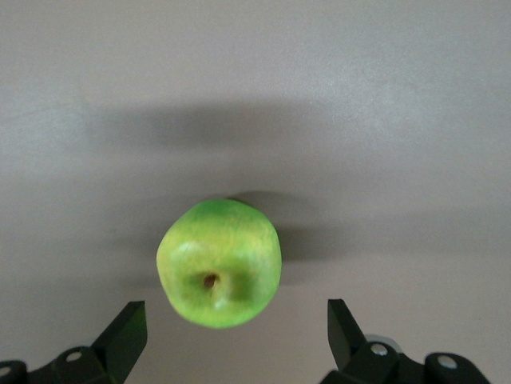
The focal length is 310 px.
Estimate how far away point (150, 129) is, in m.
0.231
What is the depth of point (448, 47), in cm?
20.0
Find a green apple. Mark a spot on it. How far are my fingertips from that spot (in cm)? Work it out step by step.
Where the fingertips would meet: pixel (237, 306), depth: about 16.4 cm
Green apple: pixel (219, 260), depth: about 18.0 cm
Ahead = object depth - fingertip depth = 18.0 - 16.4 = 1.6 cm
Right of the fingertips: about -1.1 cm
Down from the fingertips: about -2.1 cm
Total distance = sqrt(ahead^2 + right^2 + down^2) = sqrt(1.6^2 + (-1.1)^2 + (-2.1)^2) = 2.9 cm
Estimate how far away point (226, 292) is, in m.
0.185
